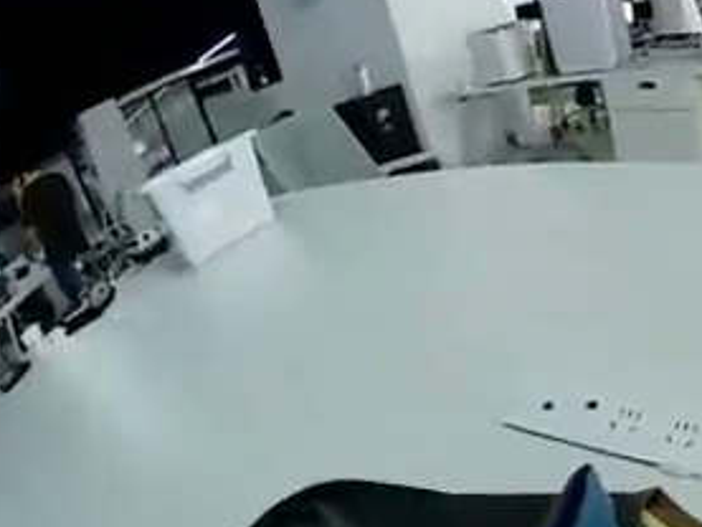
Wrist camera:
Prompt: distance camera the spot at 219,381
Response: Approximately 0.633 meters.

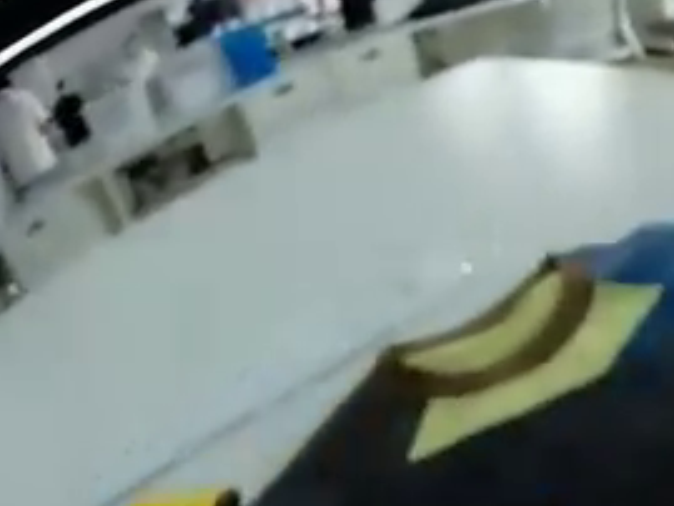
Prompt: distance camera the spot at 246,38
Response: Approximately 2.143 meters.

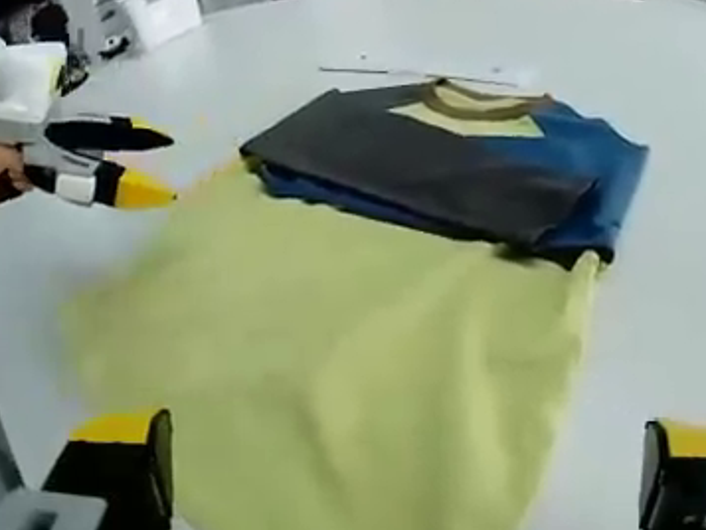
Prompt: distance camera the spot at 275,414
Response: Approximately 0.205 meters.

